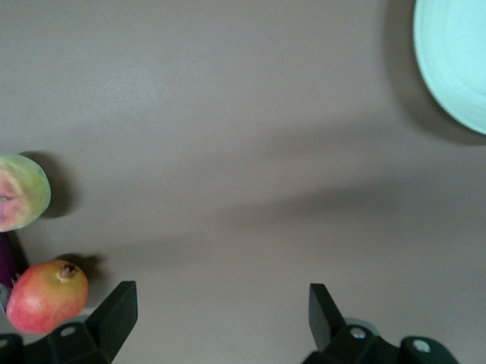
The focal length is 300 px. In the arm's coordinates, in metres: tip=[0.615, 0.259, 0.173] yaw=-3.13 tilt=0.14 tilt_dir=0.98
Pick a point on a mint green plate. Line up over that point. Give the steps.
Mint green plate: pixel (449, 26)
Spot straight below the gripper: (246, 200)
Error right in the picture ~ 0.193 m
Error up in the picture ~ 0.172 m
Picture right, in the arm's axes = (cos(yaw), sin(yaw)) = (cos(-3.13), sin(-3.13)) = (-1.000, -0.012)
Picture up, in the arm's axes = (-sin(yaw), cos(yaw)) = (0.012, -1.000)
Move = error right * picture right + error up * picture up = 0.193 * (-1.000, -0.012) + 0.172 * (0.012, -1.000) = (-0.191, -0.174) m
Goal = tip + move = (0.615, 0.259) + (-0.191, -0.174) = (0.424, 0.085) m
Distance to move = sqrt((-0.191)**2 + (-0.174)**2) = 0.258 m
Already lined up (within 0.02 m)? 0.258 >= 0.02, so no
